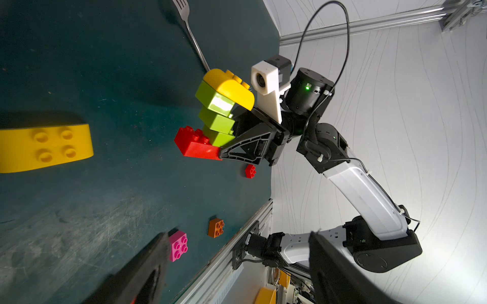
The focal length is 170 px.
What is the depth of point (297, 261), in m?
0.482
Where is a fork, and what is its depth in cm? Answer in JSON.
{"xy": [189, 29], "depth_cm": 29.0}
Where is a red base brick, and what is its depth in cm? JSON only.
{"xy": [194, 146], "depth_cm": 20.8}
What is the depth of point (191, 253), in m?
0.357
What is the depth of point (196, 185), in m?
0.351
